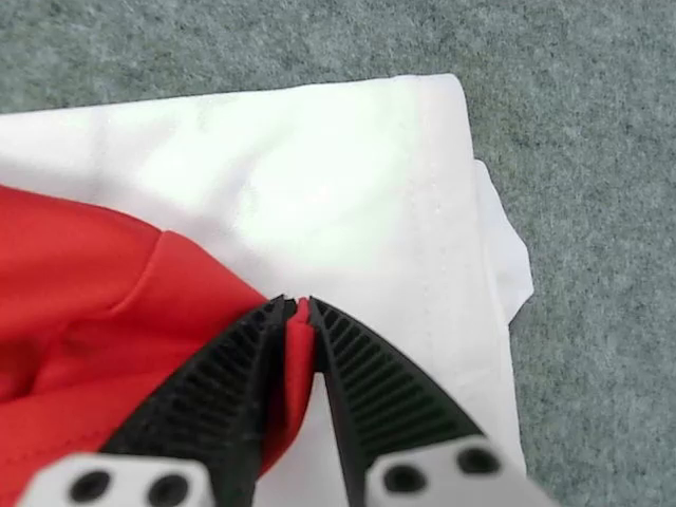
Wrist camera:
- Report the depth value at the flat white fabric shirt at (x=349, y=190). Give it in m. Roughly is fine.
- It's roughly 0.15 m from the lens.
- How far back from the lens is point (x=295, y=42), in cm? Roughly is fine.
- I'd estimate 16 cm.
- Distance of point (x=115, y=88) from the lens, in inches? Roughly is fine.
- Approximately 6 in.
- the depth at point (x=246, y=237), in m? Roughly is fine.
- Maybe 0.15 m.
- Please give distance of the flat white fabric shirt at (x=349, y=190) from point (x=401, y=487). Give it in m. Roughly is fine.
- Estimated: 0.09 m.
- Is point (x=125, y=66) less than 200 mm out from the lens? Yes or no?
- Yes
